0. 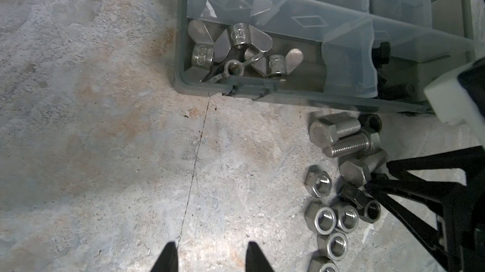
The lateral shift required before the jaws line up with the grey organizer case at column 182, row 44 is 0.7 inches to the left.
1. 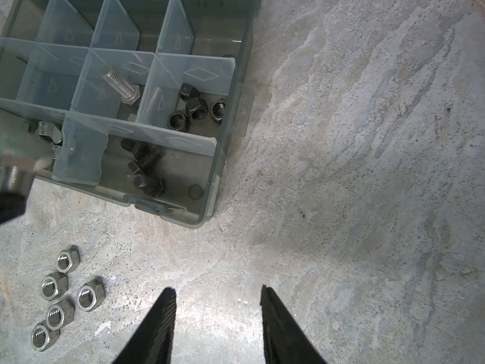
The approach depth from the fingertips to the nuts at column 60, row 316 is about 3.1 inches.
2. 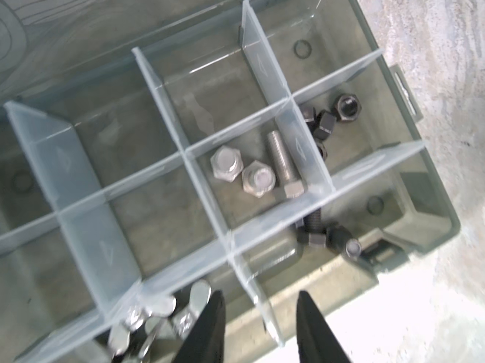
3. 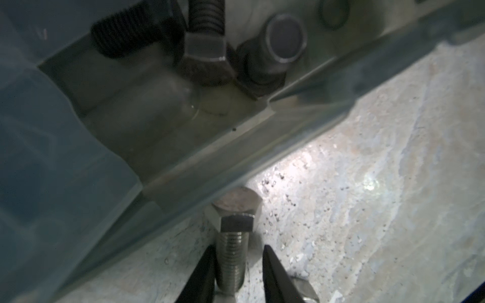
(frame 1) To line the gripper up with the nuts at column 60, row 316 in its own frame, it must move 5.3 inches down.
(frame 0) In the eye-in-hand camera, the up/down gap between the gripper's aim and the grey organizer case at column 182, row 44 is 2.2 inches up.
